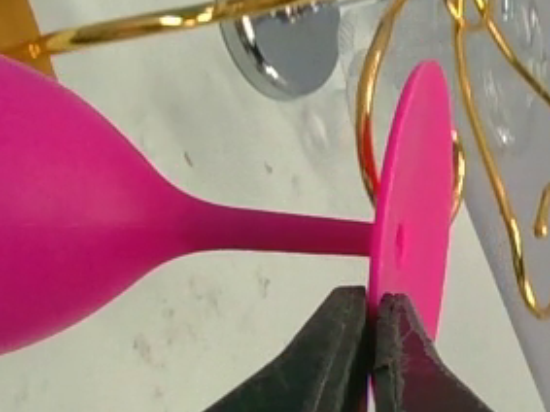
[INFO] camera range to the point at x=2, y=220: 15.9 cm
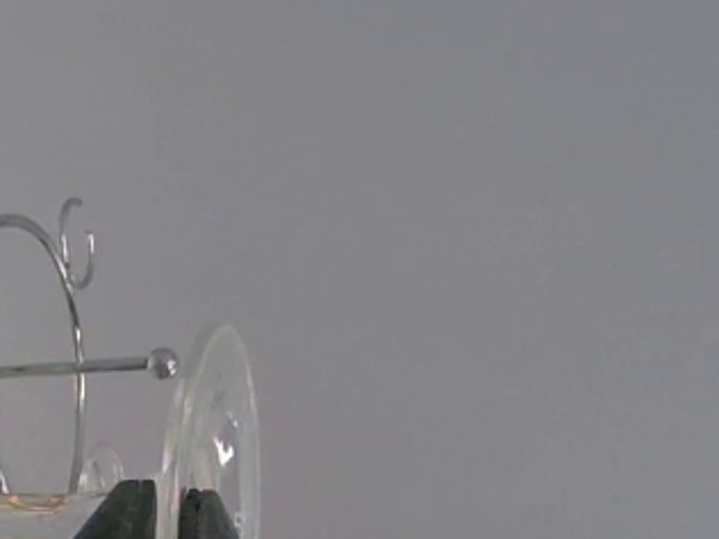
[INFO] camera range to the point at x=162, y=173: 61.0 cm
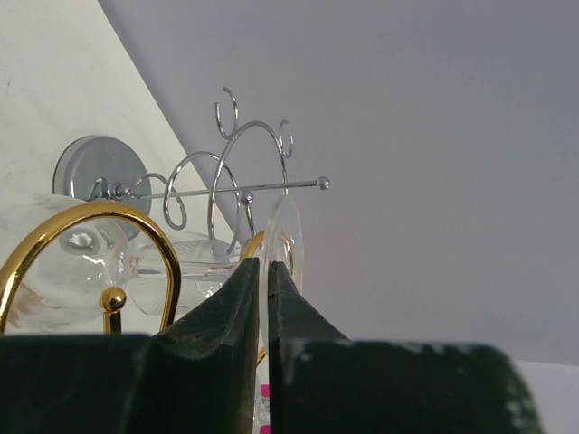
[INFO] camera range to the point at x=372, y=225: 73.1 cm
